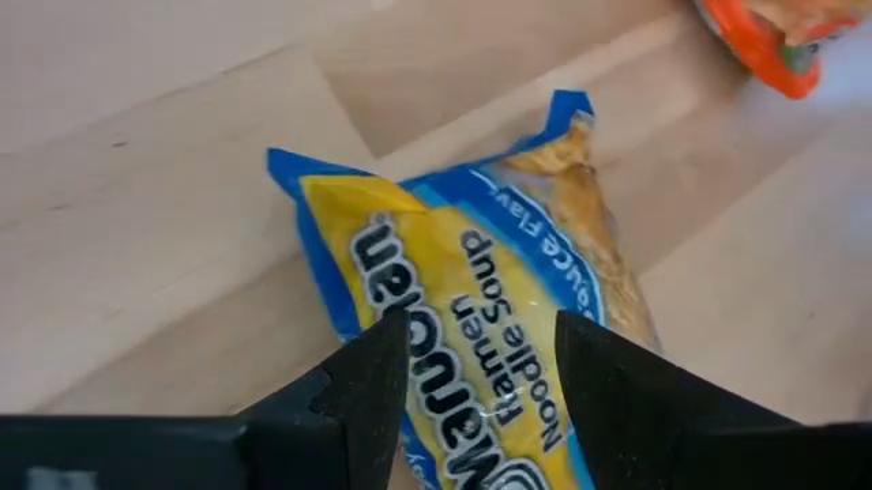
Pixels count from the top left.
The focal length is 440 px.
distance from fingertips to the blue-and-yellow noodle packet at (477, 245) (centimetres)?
2.6 centimeters.
